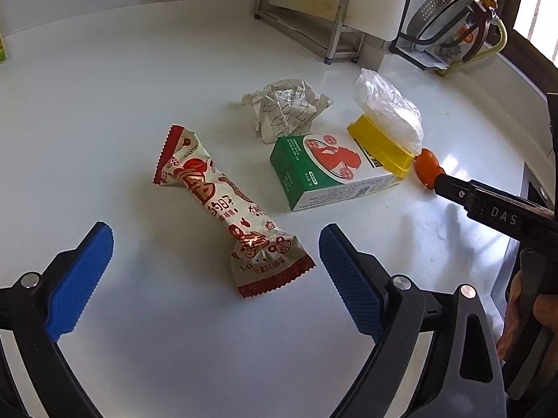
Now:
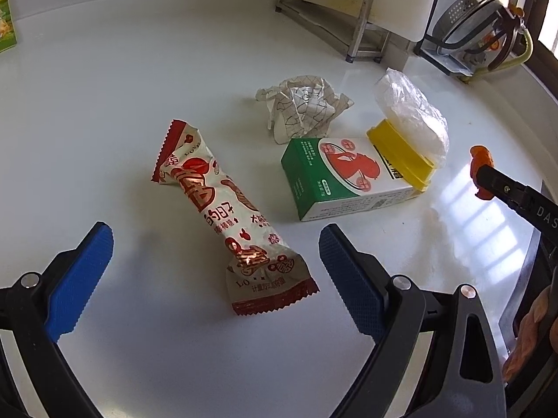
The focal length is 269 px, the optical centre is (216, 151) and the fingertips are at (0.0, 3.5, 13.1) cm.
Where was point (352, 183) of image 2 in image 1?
[336, 173]
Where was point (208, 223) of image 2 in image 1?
[212, 214]
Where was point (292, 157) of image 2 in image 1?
[279, 154]
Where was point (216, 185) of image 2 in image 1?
[215, 181]
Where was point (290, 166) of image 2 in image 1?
[279, 162]
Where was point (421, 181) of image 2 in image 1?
[400, 168]
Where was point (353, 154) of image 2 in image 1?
[335, 147]
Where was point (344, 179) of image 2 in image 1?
[329, 170]
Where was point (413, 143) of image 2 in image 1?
[390, 134]
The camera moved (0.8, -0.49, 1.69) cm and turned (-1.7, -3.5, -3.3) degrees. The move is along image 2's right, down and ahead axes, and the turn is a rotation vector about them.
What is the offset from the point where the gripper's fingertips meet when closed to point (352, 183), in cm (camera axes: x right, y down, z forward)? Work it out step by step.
In image 1: (336, 173)
Lens distortion: too large to triangulate
Estimated depth ≈ 15.5 cm
Right of the camera ≈ 8.6 cm
Down from the camera ≈ 2.1 cm
Offset = (right, down, depth) - fingertips = (8.6, 2.1, 15.5) - (0.0, 3.5, 13.1) = (8.6, -1.4, 2.4) cm
Between the fingers? no
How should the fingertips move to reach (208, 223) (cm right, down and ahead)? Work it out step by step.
In image 1: (212, 214)
Lens distortion: small
Without the rotation = (212, 214) rotated by (1.7, 3.5, 3.3) degrees = (225, 206)
Shift in x = 225 - 208 = 17 px
Pixels from centre = 225 - 216 = 9 px
Depth = (focal length × move right - pixels from centre × move ahead) / shift = (269 × 0.8 - 9 × 1.69) / 17 = (215.2 - 15.21) / 17 = 199.99 / 17 = 11.8 cm
Right of the camera ≈ -0.3 cm
Down from the camera ≈ 3.3 cm
Offset = (right, down, depth) - fingertips = (-0.3, 3.3, 11.8) - (0.0, 3.5, 13.1) = (-0.3, -0.2, -1.3) cm
Between the fingers? yes
